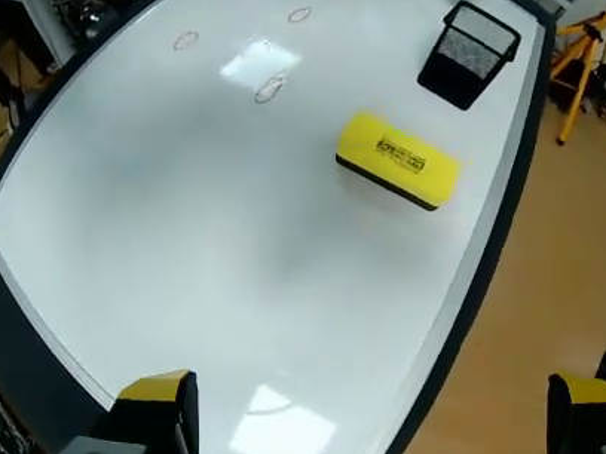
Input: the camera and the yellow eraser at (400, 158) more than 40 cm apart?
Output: No
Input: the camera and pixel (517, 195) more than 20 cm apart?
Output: Yes
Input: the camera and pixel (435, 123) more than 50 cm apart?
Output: No
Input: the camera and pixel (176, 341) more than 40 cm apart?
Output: No
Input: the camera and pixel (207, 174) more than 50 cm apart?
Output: No
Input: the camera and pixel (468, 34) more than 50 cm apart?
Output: No
